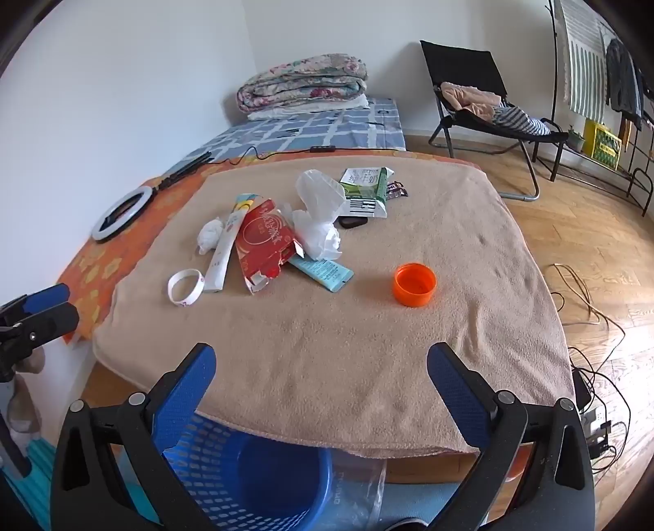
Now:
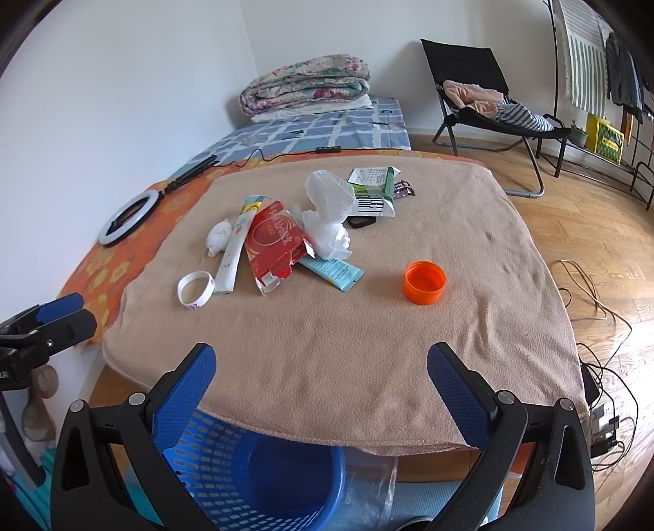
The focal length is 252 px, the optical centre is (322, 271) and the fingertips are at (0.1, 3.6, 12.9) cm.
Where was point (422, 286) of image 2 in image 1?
[412, 289]
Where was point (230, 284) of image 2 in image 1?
[219, 283]
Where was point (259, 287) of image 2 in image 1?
[248, 286]
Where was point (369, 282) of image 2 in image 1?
[358, 283]
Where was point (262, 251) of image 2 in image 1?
[252, 250]
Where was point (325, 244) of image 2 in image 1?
[314, 244]
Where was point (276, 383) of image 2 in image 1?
[263, 383]
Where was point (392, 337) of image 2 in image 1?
[380, 339]
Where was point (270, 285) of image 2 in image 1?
[259, 284]
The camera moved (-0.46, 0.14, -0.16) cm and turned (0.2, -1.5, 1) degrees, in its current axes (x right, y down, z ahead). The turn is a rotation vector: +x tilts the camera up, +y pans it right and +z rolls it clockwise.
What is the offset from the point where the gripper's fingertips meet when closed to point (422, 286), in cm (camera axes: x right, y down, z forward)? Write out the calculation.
Match in image 1: (412, 289)
Lens distortion: small
Corrected for the turn = (412, 289) rotated by (-0.2, 1.5, -1) degrees = (420, 288)
Disparity in x = 420 − 422 = -2 px, too small to triangulate
Estimated depth ≈ 27.0 cm
Right of the camera ≈ 11.4 cm
Down from the camera ≈ 1.7 cm
Offset = (right, down, depth) − fingertips = (11.4, 1.7, 27.0) − (0.1, 3.6, 12.9) = (11.3, -1.9, 14.1) cm
Between the fingers? no
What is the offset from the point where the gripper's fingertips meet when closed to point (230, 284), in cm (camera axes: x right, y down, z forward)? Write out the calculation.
Match in image 1: (219, 283)
Lens distortion: small
Corrected for the turn = (219, 283) rotated by (-0.2, 1.5, -1) degrees = (227, 285)
Disparity in x = 227 − 230 = -3 px, too small to triangulate
Estimated depth ≈ 30.6 cm
Right of the camera ≈ -11.7 cm
Down from the camera ≈ 1.7 cm
Offset = (right, down, depth) − fingertips = (-11.7, 1.7, 30.6) − (0.1, 3.6, 12.9) = (-11.8, -1.9, 17.7) cm
Between the fingers? no
